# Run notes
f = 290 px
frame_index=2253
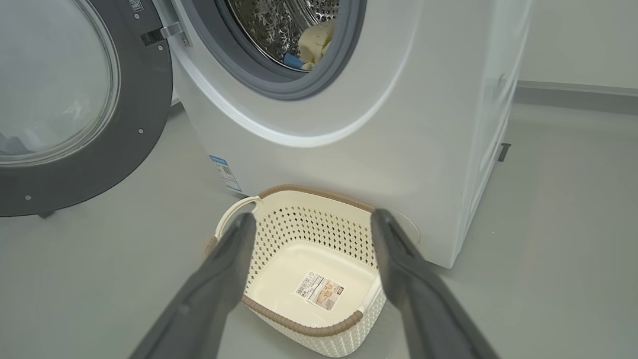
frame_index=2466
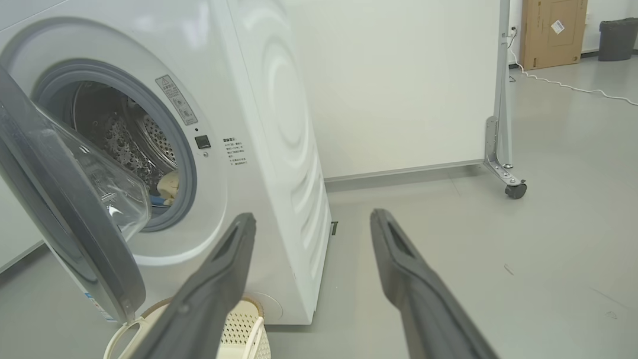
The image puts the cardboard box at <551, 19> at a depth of 2.39 m.
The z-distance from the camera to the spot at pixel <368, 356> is 0.56 m.
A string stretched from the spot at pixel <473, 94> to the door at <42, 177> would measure 1.11 m.
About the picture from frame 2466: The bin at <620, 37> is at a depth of 2.45 m.
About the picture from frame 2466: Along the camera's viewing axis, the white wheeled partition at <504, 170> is 1.01 m out.
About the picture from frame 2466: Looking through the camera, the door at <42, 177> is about 0.24 m away.
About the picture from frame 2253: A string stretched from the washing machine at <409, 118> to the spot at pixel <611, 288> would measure 0.42 m.
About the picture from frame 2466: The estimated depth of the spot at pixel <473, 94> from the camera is 0.99 m.
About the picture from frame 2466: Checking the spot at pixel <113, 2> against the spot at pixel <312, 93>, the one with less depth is the spot at pixel <113, 2>.
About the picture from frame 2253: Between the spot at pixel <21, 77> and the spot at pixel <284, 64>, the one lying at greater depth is the spot at pixel <284, 64>.
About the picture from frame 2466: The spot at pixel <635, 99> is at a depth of 1.52 m.
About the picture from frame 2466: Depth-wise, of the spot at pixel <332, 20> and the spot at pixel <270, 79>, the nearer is the spot at pixel <270, 79>.
